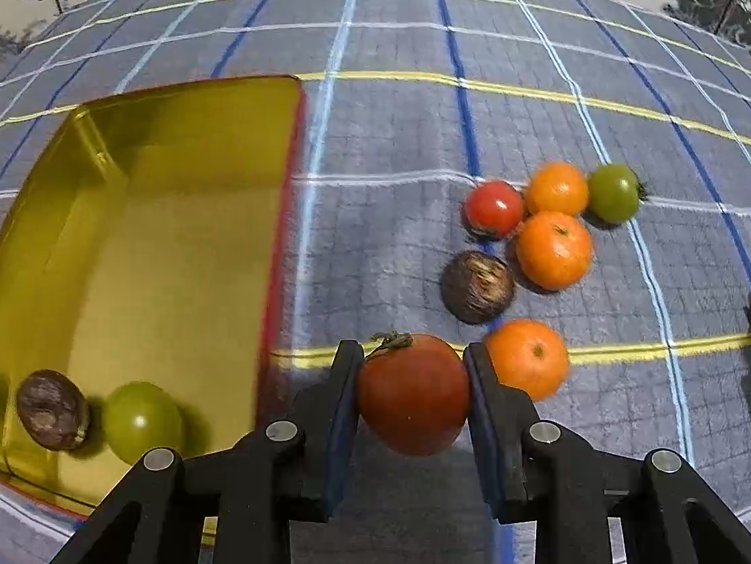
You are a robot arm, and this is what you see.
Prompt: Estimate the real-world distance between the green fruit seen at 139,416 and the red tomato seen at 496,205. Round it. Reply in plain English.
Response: Around 19cm.

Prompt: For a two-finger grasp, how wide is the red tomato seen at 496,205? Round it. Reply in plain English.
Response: Roughly 3cm.

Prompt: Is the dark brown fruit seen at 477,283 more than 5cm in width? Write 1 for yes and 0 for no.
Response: 0

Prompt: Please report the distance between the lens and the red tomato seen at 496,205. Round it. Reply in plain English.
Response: Somewhere near 20cm.

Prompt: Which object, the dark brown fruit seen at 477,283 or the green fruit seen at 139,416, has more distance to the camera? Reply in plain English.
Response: It's the dark brown fruit.

